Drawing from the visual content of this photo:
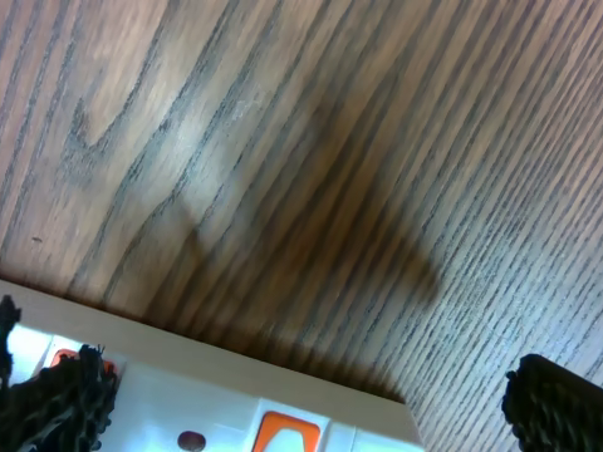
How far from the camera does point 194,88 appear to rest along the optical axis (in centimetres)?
10.7

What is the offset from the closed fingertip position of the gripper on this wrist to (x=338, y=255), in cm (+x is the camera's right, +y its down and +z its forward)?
(0.7, -2.6, 2.2)

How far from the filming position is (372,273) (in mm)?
118

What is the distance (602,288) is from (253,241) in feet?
0.34

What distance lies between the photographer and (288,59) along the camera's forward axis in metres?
0.10

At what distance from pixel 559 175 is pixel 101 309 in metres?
0.14

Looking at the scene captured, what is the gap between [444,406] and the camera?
0.13 meters

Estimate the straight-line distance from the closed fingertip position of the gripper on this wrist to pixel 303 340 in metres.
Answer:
0.03

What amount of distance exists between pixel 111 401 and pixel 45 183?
0.06 m

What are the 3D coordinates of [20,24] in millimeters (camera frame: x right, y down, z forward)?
(-71, -51, 105)

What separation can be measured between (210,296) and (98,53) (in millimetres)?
71

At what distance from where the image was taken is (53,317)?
110mm

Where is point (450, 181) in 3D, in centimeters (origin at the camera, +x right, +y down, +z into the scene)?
(4.1, -1.2, 11.1)

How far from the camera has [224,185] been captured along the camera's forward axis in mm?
113

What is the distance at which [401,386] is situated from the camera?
0.413ft

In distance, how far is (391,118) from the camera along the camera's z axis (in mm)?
108

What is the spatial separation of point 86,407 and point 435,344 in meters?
0.09

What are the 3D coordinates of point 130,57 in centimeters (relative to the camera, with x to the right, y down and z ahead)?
(-4.4, -4.3, 10.6)

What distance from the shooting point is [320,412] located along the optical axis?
0.11 m

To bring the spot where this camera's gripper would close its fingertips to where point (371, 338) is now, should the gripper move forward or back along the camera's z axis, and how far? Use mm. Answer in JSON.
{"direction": "forward", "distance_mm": 27}

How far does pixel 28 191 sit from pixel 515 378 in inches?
5.32

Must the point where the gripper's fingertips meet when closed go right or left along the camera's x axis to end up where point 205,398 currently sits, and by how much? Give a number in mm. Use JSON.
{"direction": "left", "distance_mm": 28}
